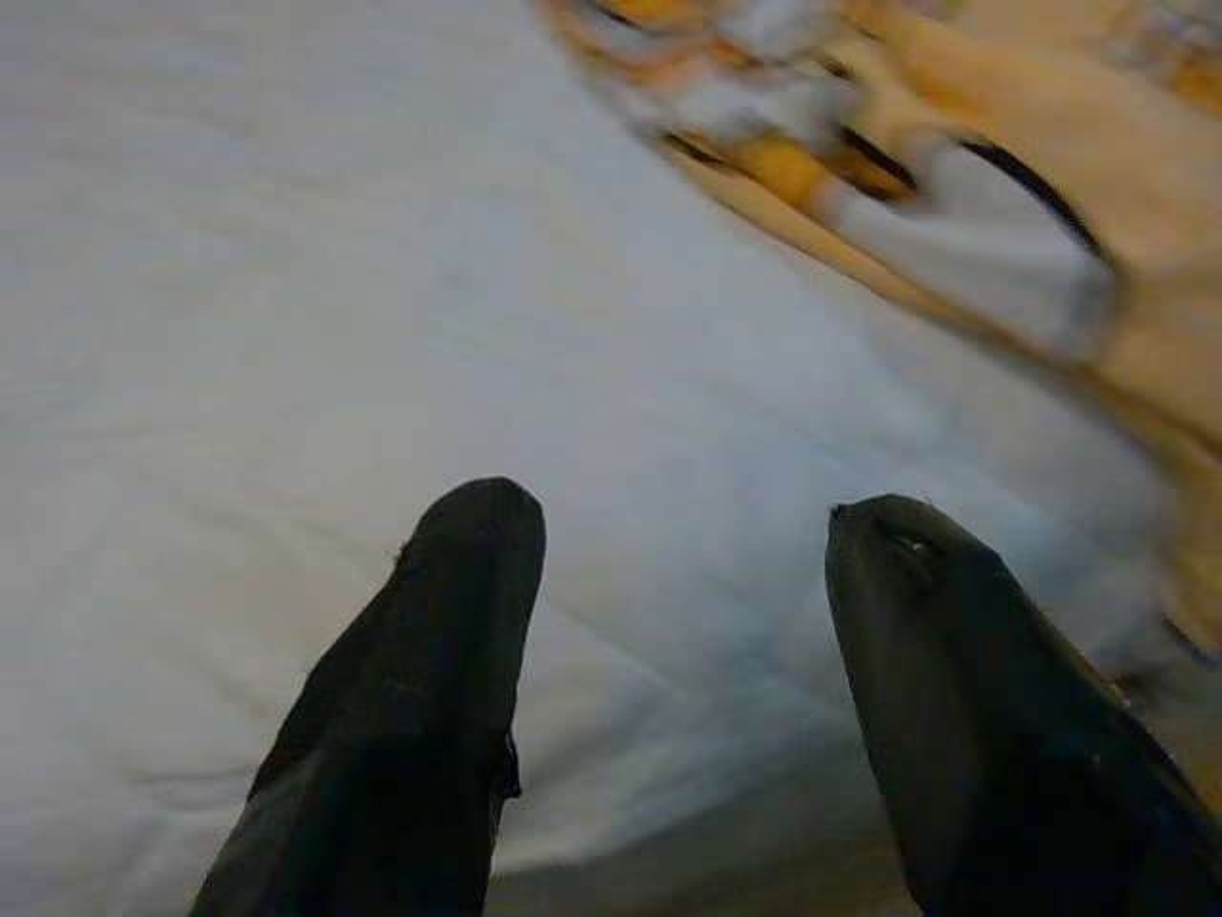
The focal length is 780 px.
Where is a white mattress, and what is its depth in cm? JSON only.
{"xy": [340, 262], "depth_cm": 40.4}
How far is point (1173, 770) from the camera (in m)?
0.063
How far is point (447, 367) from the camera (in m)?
0.345
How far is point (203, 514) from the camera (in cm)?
32.1
